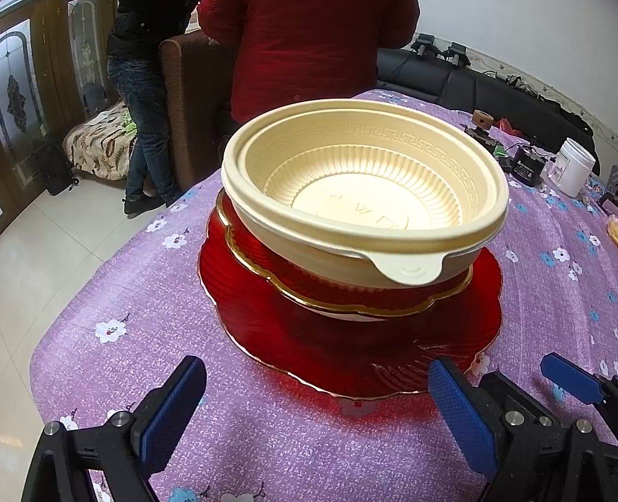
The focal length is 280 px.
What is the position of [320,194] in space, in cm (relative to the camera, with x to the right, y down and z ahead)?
(0.7, -3.6, 17.7)

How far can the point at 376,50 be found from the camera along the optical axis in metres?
0.661

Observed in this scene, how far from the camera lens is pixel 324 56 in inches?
23.59

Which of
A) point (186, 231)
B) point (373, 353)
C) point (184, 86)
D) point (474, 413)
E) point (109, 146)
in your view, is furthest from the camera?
point (109, 146)

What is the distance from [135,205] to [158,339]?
5.075 ft

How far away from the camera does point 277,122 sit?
0.165 meters

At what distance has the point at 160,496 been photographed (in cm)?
9.0

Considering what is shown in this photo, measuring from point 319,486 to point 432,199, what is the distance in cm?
18.3

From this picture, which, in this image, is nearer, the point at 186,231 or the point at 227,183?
the point at 227,183

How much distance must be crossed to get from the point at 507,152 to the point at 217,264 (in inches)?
21.25

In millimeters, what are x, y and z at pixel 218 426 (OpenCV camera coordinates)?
(-51, 94, 126)

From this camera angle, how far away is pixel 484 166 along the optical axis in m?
0.133

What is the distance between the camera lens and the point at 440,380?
0.302 feet

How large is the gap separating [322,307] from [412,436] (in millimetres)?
98

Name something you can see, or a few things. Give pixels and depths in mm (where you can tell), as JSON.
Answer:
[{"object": "large red glass plate", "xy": [364, 349]}, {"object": "small red gold-rimmed plate", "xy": [301, 286], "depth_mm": 123}, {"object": "cream plastic bowl", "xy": [364, 190], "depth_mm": 179}]

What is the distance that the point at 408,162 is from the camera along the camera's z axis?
183 mm

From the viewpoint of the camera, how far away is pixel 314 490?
0.105 m

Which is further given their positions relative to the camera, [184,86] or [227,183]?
[184,86]
